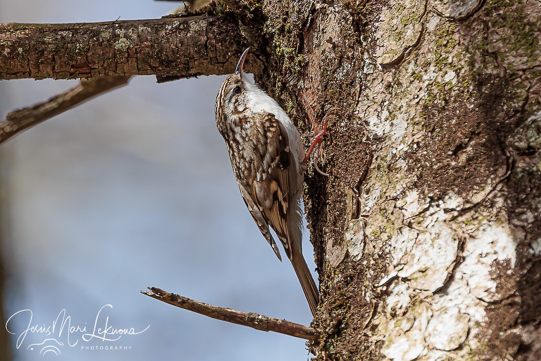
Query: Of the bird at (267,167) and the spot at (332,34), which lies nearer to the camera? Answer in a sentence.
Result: The nearer to the camera, of the bird at (267,167) and the spot at (332,34), is the spot at (332,34).
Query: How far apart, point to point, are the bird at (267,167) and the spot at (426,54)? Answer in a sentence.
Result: The Euclidean distance from the bird at (267,167) to the spot at (426,54) measures 11.3 centimeters.
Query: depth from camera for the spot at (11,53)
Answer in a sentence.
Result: The distance from the camera to the spot at (11,53) is 27.0 centimeters.
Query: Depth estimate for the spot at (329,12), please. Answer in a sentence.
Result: The spot at (329,12) is at a depth of 24.2 centimeters.
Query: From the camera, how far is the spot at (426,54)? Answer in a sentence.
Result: The depth of the spot at (426,54) is 20.8 centimeters.
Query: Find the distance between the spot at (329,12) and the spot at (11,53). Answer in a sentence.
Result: The direct distance between the spot at (329,12) and the spot at (11,53) works out to 12.6 centimeters.
